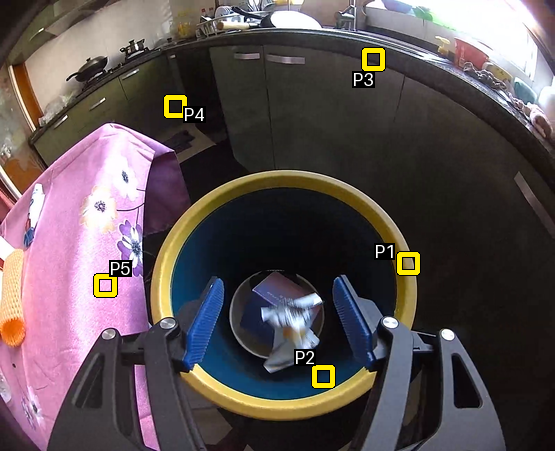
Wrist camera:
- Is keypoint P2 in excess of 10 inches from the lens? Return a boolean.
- False
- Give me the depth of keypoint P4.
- About 56.3 inches.
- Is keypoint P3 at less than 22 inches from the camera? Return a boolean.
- True
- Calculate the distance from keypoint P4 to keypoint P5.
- About 71.0 inches.
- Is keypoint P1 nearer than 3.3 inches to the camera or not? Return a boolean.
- False
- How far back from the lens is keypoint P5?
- About 5.8 inches.
